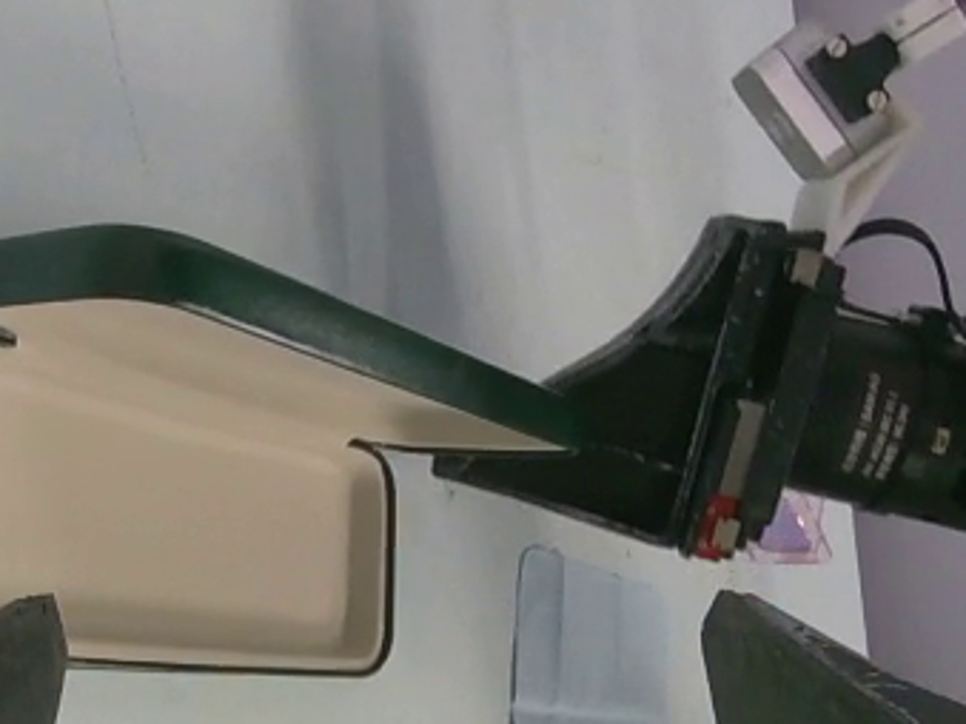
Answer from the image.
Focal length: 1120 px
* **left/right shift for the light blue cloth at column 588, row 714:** right: 8.4 centimeters
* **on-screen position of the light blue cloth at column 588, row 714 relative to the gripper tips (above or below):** below
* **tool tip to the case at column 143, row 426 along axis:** 10.7 centimeters
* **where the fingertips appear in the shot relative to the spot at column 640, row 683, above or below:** above
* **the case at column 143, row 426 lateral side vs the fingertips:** left
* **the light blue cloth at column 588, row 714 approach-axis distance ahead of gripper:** 13.3 centimeters
